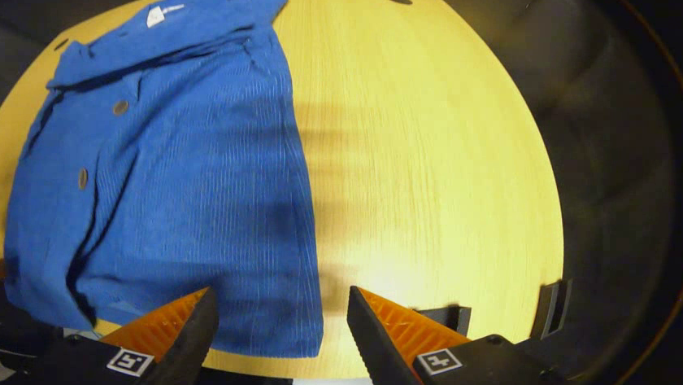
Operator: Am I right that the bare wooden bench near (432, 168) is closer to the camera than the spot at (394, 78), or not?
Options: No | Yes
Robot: Yes
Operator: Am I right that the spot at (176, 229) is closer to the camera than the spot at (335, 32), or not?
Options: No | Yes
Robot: Yes
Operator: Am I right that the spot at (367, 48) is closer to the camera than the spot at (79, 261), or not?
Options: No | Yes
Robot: No
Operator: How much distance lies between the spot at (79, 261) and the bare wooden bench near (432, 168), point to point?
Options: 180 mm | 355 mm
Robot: 355 mm
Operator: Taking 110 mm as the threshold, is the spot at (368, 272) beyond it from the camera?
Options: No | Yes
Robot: Yes
